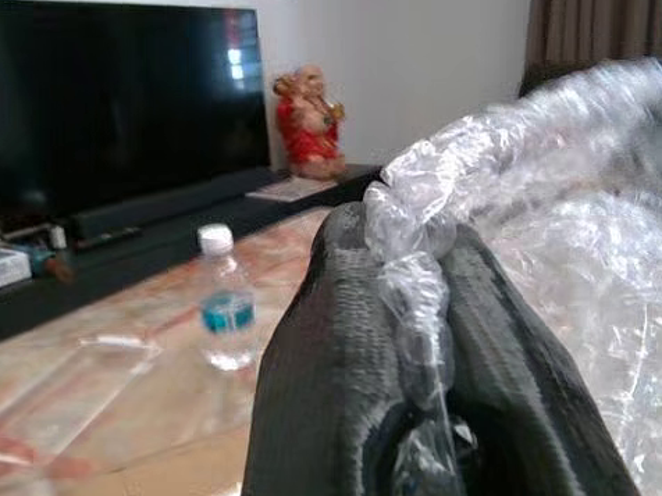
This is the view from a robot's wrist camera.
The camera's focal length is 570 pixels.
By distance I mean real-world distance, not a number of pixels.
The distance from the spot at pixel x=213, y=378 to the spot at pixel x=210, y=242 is 0.128 meters.
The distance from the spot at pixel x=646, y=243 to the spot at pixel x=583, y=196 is 0.016 meters.
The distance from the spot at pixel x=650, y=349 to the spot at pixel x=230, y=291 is 0.435 meters.
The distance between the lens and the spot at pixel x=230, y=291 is 0.516 meters.
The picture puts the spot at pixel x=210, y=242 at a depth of 0.505 meters.
